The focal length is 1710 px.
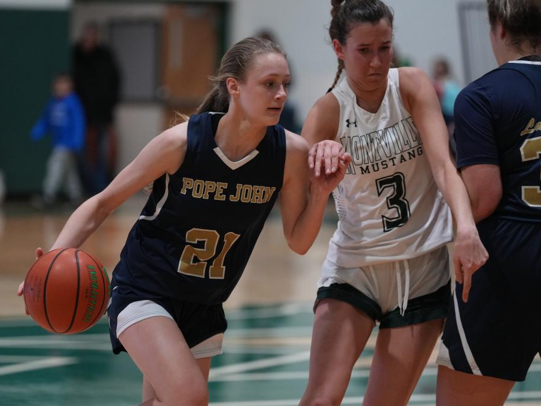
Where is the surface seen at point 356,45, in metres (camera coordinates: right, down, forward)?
(0.32, -0.59, 6.36)

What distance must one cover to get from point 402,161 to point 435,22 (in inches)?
811

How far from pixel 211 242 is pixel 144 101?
1042 inches

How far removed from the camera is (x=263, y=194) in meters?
6.39

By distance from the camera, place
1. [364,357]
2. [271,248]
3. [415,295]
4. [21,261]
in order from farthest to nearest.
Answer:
[271,248], [21,261], [364,357], [415,295]

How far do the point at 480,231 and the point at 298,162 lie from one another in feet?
3.07

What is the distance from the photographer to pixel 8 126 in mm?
27853

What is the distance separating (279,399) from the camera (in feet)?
31.0

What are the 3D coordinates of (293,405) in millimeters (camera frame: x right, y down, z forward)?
(125, 1087, 9218)

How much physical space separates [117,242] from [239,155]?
13499 millimetres

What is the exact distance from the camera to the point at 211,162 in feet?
20.5

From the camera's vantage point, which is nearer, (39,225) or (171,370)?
(171,370)

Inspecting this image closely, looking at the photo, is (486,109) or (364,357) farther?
(364,357)

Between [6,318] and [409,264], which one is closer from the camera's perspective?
[409,264]

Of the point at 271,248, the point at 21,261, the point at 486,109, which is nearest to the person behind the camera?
the point at 486,109

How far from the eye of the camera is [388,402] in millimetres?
6479

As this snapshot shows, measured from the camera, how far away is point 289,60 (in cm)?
2959

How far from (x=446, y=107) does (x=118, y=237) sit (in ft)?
14.5

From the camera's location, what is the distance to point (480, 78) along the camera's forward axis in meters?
5.69

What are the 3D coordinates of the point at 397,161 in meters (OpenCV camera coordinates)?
(0.49, -0.16, 6.55)

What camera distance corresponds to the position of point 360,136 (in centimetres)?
661

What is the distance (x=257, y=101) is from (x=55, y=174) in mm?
20740

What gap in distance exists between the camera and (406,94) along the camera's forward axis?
6620 mm
